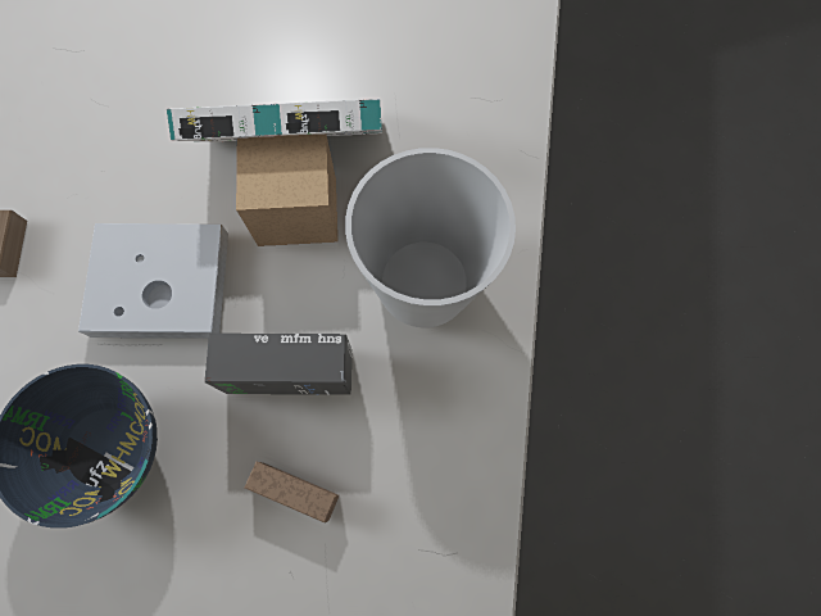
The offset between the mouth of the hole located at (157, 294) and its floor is 1.0 centimeters.
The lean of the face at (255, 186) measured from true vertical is 90 degrees.
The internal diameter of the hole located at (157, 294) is 1.9 centimeters.
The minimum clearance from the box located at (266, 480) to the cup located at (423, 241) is 11.2 centimeters.
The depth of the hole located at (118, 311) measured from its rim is 0.5 centimeters.
